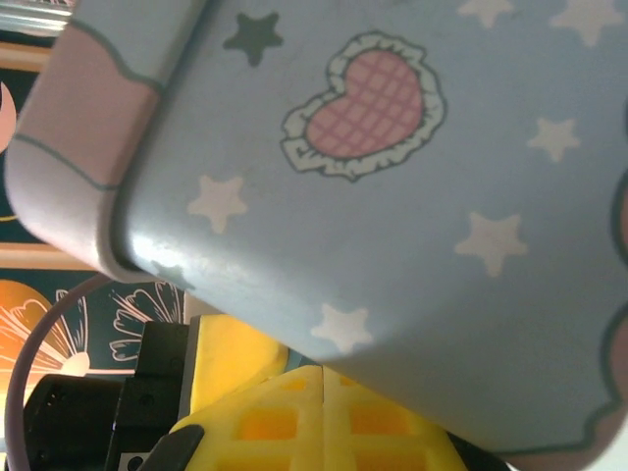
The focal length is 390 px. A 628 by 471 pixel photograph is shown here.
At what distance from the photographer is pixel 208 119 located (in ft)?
0.176

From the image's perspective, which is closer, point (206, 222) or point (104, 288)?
point (206, 222)

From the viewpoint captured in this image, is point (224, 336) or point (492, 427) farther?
point (224, 336)

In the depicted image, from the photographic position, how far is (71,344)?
67.1 cm

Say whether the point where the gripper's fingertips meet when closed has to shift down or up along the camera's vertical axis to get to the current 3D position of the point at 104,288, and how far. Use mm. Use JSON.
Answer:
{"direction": "down", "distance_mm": 53}

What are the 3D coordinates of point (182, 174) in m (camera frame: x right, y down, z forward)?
(-0.019, -0.009, 0.054)

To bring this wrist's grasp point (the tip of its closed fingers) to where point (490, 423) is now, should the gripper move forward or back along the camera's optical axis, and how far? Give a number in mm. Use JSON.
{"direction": "back", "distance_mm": 40}

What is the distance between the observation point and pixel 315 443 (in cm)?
5.9

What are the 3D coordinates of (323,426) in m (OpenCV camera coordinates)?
(0.002, 0.030, 0.063)

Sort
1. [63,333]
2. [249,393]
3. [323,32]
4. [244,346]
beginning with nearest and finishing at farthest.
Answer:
[323,32] < [249,393] < [244,346] < [63,333]

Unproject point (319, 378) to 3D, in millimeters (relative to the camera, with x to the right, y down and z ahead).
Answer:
(1, 29, 80)

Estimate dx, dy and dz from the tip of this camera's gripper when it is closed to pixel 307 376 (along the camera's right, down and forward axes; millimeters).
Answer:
(-3, -6, -12)

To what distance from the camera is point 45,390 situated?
0.675 feet

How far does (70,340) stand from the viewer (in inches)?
26.40

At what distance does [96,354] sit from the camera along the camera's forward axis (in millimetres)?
677

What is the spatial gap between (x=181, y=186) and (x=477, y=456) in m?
0.057

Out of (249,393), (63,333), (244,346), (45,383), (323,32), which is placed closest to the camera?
(323,32)

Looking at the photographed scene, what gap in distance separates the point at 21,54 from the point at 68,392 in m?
0.732

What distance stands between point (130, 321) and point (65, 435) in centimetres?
53.4

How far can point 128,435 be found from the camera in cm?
15.5

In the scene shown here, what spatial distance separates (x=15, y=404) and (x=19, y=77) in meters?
0.723

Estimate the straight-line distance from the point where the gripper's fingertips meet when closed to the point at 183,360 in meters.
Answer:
0.097

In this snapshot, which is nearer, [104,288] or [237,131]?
[237,131]

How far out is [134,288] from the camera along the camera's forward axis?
0.694 metres

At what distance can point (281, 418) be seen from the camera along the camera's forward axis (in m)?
0.069

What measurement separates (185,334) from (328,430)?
12.6 cm
